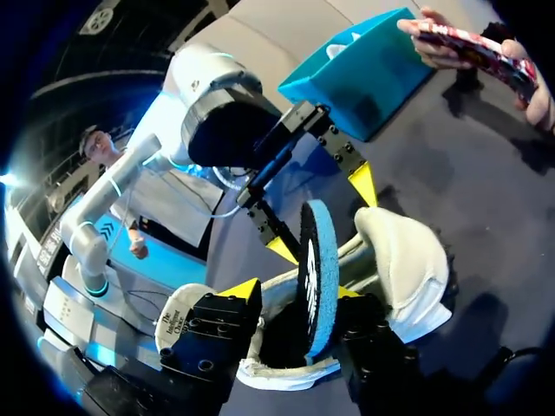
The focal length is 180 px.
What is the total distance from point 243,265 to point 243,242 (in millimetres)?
79

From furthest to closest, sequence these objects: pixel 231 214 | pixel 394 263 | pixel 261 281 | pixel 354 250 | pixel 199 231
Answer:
pixel 199 231 > pixel 231 214 > pixel 261 281 > pixel 354 250 > pixel 394 263

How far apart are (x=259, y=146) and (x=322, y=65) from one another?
532mm

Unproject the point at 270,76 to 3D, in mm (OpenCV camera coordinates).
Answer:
(-182, -1326, 1408)

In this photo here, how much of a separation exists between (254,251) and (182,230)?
692 millimetres

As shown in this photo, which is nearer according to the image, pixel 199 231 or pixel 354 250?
pixel 354 250

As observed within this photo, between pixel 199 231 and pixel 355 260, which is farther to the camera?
pixel 199 231

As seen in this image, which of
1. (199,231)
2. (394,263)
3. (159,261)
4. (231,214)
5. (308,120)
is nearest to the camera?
(394,263)

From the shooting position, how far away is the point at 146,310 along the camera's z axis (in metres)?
1.29

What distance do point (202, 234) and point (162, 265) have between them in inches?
73.42

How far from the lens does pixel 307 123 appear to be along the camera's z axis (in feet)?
0.51

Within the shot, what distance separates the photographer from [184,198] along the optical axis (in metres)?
0.83

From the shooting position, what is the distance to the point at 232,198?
0.76m

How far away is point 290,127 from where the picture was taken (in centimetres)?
15.8

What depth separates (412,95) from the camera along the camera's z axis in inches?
8.74

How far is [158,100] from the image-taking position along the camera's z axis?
1.20 m

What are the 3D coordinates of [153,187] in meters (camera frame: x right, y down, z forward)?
(-0.680, -0.127, 0.718)

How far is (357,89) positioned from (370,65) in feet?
0.17

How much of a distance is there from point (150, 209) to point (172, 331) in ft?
2.99

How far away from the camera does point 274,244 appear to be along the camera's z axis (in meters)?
0.18

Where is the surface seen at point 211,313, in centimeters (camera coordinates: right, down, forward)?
(-3.7, 4.7, 7.1)

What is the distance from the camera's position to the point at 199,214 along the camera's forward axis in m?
0.89

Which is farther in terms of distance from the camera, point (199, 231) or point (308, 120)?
point (199, 231)
